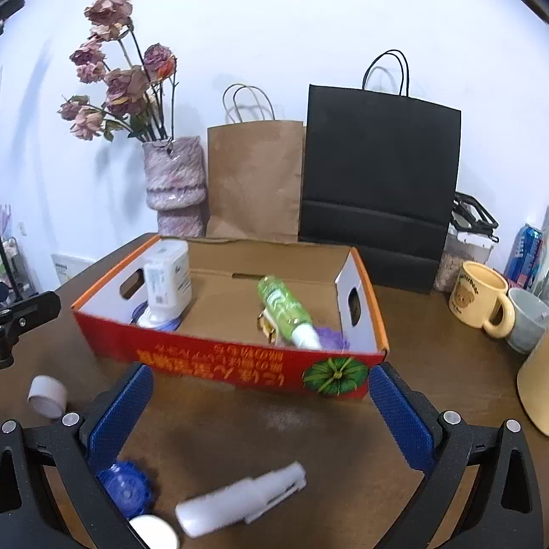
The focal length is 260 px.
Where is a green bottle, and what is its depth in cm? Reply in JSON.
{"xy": [292, 319], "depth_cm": 24.4}
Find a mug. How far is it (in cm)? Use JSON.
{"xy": [480, 290], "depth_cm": 28.3}
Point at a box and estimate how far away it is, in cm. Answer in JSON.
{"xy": [217, 342], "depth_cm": 20.5}
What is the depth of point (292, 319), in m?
0.24
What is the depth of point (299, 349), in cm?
19.7
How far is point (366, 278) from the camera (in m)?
0.29
